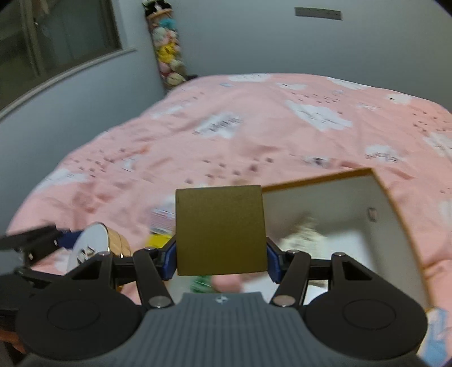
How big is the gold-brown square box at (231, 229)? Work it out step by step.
Actual size: about 5.3 cm
Edge pixels: (175, 233), (265, 228)
Apparent size = sqrt((265 - 175)^2 + (233 - 228)^2) = 90 px
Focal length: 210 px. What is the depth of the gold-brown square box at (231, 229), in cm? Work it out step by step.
Depth = focal length * actual size / apparent size = 210 * 5.3 / 90 = 12.4 cm
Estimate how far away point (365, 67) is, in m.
1.36
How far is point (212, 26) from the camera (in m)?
1.60
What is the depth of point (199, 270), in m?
0.11
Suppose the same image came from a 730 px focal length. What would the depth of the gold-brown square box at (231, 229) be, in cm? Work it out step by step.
Depth = focal length * actual size / apparent size = 730 * 5.3 / 90 = 43.0 cm
